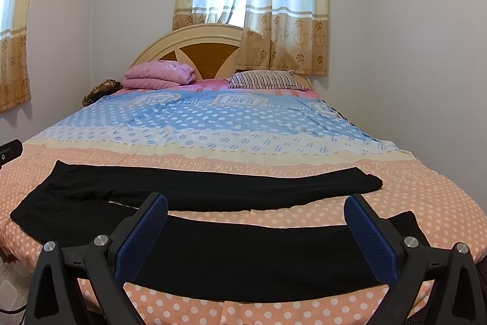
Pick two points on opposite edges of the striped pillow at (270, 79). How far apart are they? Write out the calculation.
Physical size: about 52.0 cm
Opposite edges: (231, 78), (295, 81)
Size in the image = sqrt((295 - 231)^2 + (81 - 78)^2) = 64 px
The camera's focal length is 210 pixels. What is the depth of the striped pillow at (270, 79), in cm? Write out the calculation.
Distance = focal length * physical size / size in the image = 210 * 52.0 / 64 = 170.6 cm
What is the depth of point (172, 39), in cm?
181.7
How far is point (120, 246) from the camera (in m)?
0.064
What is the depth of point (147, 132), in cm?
73.6
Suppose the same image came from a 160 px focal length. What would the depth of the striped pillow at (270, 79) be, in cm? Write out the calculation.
Distance = focal length * physical size / size in the image = 160 * 52.0 / 64 = 130.0 cm
